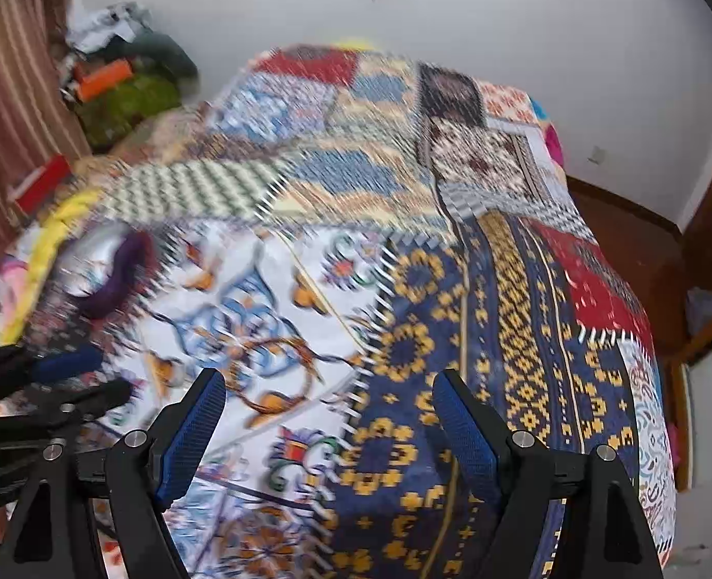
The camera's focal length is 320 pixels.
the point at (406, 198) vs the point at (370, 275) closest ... the point at (370, 275)
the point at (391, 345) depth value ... 20 cm
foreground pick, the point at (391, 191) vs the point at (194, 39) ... the point at (391, 191)
